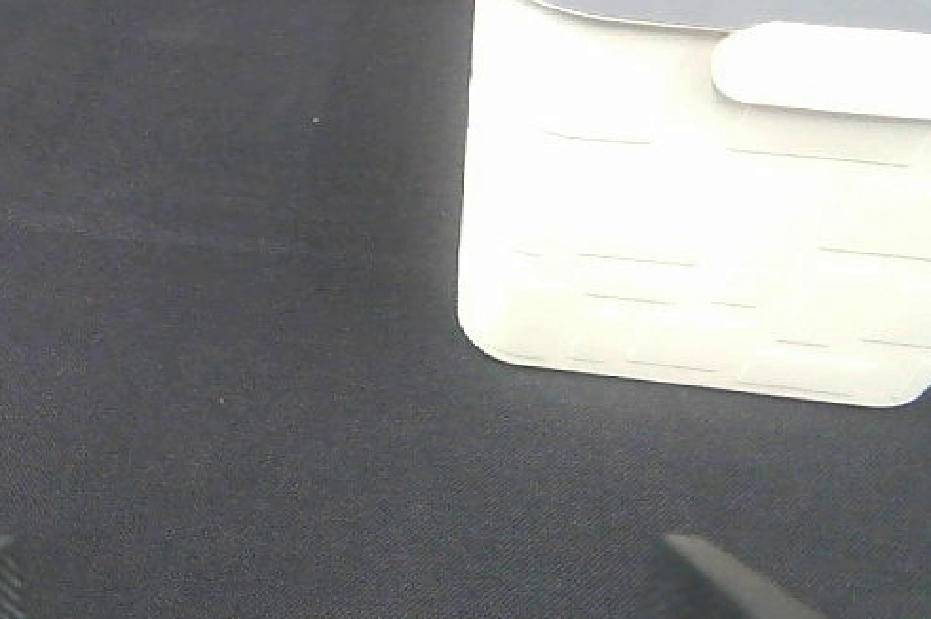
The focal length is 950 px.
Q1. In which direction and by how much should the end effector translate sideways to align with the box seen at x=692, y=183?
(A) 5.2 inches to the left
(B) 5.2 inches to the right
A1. B

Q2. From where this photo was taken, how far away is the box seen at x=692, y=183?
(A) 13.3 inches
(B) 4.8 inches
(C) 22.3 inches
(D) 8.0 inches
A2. A

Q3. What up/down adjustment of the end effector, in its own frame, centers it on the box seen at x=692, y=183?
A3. 0.3 inches up

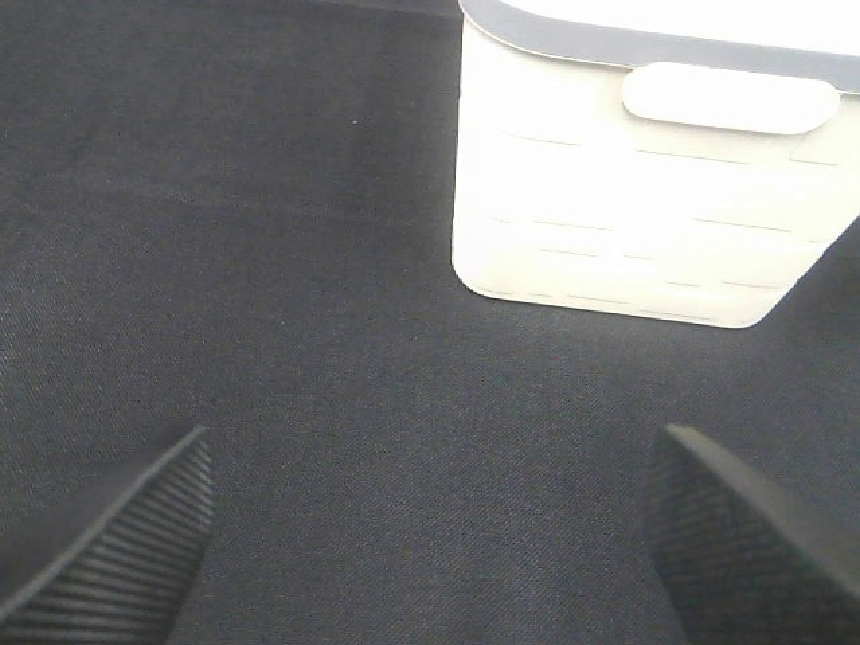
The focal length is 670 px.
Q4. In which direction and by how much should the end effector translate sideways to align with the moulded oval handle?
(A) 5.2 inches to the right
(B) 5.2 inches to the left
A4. A

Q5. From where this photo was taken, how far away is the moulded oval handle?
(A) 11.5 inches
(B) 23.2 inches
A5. A

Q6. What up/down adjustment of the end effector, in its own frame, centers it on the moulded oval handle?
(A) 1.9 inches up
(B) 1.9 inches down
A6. A

